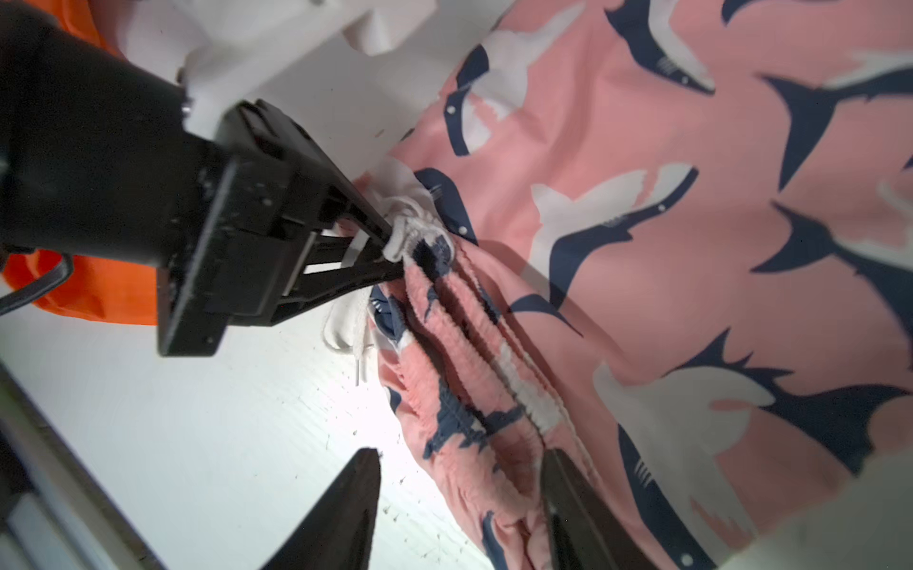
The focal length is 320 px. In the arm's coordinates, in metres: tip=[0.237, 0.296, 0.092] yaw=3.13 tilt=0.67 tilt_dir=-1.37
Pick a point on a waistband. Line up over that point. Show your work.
Waistband: pixel (470, 355)
Spot straight below the gripper: (476, 425)
Offset right in the picture ≈ -0.003 m
Offset up in the picture ≈ 0.029 m
Picture right, in the arm's axes = (cos(yaw), sin(yaw)) = (cos(3.13), sin(3.13)) = (-1.000, 0.012)
Picture up, in the arm's axes = (-sin(yaw), cos(yaw)) = (-0.012, -1.000)
Move = offset right * picture right + offset up * picture up = -0.003 * (-1.000, 0.012) + 0.029 * (-0.012, -1.000) = (0.003, -0.029) m
Target = tip + move = (0.237, 0.296) + (0.003, -0.029) = (0.240, 0.267) m
Length of the move = sqrt(0.003^2 + (-0.029)^2) = 0.029 m
Lined up before the move (within 0.02 m)? 0.029 >= 0.02, so no
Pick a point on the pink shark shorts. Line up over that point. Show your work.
Pink shark shorts: pixel (692, 236)
Spot straight below the gripper: (476, 425)
Offset right in the picture ≈ 0.105 m
Offset up in the picture ≈ 0.084 m
Picture right, in the arm's axes = (cos(yaw), sin(yaw)) = (cos(3.13), sin(3.13)) = (-1.000, 0.012)
Picture up, in the arm's axes = (-sin(yaw), cos(yaw)) = (-0.012, -1.000)
Move = offset right * picture right + offset up * picture up = 0.105 * (-1.000, 0.012) + 0.084 * (-0.012, -1.000) = (-0.106, -0.083) m
Target = tip + move = (0.237, 0.296) + (-0.106, -0.083) = (0.131, 0.213) m
Length of the move = sqrt((-0.106)^2 + (-0.083)^2) = 0.135 m
Lined up before the move (within 0.02 m)? 0.135 >= 0.02, so no
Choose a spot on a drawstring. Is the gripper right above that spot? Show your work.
Drawstring: pixel (346, 321)
Spot straight below the gripper: (476, 425)
Offset right in the picture ≈ -0.084 m
Offset up in the picture ≈ 0.046 m
Picture right, in the arm's axes = (cos(yaw), sin(yaw)) = (cos(3.13), sin(3.13)) = (-1.000, 0.012)
Picture up, in the arm's axes = (-sin(yaw), cos(yaw)) = (-0.012, -1.000)
Move = offset right * picture right + offset up * picture up = -0.084 * (-1.000, 0.012) + 0.046 * (-0.012, -1.000) = (0.083, -0.047) m
Target = tip + move = (0.237, 0.296) + (0.083, -0.047) = (0.320, 0.249) m
Length of the move = sqrt(0.083^2 + (-0.047)^2) = 0.095 m
Lined up (within 0.02 m)? 0.095 >= 0.02, so no
